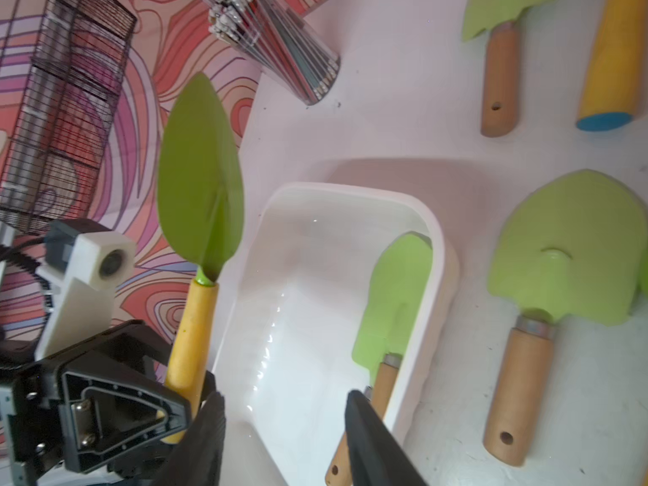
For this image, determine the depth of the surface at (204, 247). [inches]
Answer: 6.3
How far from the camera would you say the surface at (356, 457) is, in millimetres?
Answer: 85
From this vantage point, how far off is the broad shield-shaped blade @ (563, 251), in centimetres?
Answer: 21.2
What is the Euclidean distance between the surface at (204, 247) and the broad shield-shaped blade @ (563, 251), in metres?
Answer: 0.233
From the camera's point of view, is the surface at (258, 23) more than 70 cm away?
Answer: no
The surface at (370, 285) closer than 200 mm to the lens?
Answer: no
